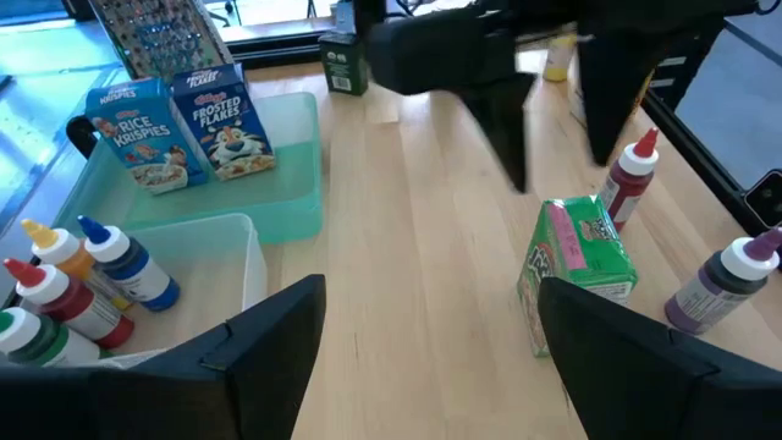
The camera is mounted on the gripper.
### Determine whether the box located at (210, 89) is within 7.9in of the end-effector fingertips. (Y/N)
N

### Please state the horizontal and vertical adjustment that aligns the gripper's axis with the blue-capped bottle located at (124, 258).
9.1in to the left, then 3.2in down

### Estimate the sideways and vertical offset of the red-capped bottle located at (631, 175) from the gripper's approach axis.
7.7in to the right, then 0.9in down

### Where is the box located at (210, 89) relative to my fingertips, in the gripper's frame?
7.9in to the left, then 1.9in up, then 13.0in forward

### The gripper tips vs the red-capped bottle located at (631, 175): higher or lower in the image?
lower

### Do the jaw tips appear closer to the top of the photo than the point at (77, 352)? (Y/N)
Y

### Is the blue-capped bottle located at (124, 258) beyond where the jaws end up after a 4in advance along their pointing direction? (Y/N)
Y

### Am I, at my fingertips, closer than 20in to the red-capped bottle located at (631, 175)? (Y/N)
Y

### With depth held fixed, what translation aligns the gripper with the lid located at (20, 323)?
10.7in to the left, then 4.0in down

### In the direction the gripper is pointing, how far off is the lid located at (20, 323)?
5.3in

